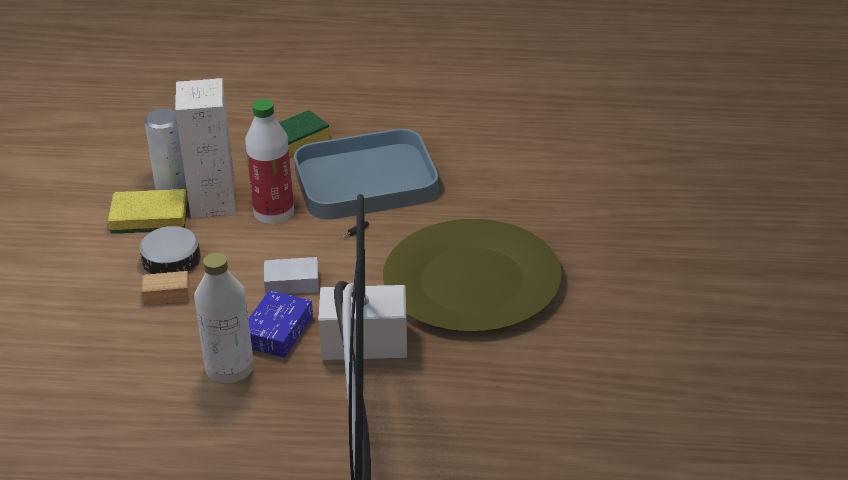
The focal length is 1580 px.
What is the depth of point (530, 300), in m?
2.192
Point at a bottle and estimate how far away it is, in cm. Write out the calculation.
Pixel: (223, 322)
Edge pixels: (198, 321), (247, 314)
Size in pixels = sqrt((247 - 198)^2 + (321 - 314)^2) = 49 px
Real size ≈ 6.3 cm
Distance from the camera = focal length * real size / size in pixels = 1580 * 6.3 / 49 = 203.1 cm
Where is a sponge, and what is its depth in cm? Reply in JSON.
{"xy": [304, 130], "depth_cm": 250.9}
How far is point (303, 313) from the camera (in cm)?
215.8
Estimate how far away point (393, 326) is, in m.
2.085
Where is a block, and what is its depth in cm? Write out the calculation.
Pixel: (166, 288)
Edge pixels: (142, 290), (189, 285)
Size in pixels = sqrt((189 - 142)^2 + (290 - 285)^2) = 47 px
Real size ≈ 6.7 cm
Distance from the camera = focal length * real size / size in pixels = 1580 * 6.7 / 47 = 225.2 cm
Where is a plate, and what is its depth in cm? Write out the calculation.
Pixel: (473, 274)
Edge pixels: (383, 275), (560, 275)
Size in pixels = 560 - 383 = 177 px
Real size ≈ 25.1 cm
Distance from the camera = focal length * real size / size in pixels = 1580 * 25.1 / 177 = 224.1 cm
